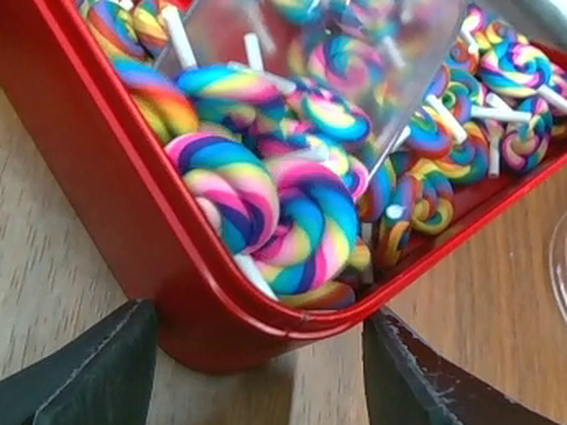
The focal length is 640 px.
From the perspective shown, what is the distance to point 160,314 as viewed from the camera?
0.146 m

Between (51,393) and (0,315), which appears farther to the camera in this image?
(0,315)

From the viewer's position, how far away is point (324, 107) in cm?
14.2

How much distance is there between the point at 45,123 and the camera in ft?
0.496

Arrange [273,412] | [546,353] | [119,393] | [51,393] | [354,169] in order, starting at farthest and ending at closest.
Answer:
[546,353] > [273,412] > [354,169] > [119,393] > [51,393]

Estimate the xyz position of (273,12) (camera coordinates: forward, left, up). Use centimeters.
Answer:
(15.0, 0.2, 4.7)

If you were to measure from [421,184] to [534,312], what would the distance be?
81 millimetres

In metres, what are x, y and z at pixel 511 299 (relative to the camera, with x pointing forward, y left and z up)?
(0.210, -0.075, -0.029)

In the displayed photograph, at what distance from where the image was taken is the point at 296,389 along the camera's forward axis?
0.561 ft

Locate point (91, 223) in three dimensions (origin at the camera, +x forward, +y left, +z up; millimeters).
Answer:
(157, 47, -3)

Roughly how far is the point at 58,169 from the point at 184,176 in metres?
0.048

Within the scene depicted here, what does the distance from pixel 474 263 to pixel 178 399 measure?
0.347ft

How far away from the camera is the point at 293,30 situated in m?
0.150

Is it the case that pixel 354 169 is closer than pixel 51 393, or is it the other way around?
pixel 51 393

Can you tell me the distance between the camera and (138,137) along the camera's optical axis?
117mm

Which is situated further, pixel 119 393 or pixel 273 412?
pixel 273 412

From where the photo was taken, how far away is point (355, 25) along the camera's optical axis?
0.150 meters

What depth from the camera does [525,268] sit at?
8.52 inches

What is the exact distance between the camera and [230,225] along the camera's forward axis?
0.405 feet

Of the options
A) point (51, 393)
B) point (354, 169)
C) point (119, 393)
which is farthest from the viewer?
point (354, 169)

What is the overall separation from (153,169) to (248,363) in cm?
5.3

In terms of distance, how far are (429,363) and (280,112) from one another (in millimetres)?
63
